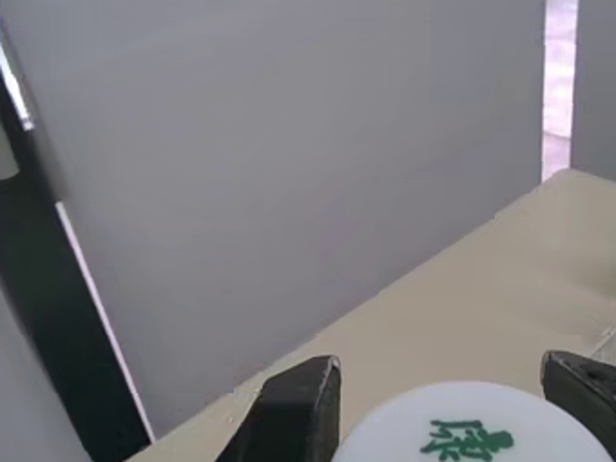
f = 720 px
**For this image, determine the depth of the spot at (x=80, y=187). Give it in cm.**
66.5

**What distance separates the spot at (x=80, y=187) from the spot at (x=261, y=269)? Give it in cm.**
23.0

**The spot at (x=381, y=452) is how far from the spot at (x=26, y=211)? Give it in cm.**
59.6

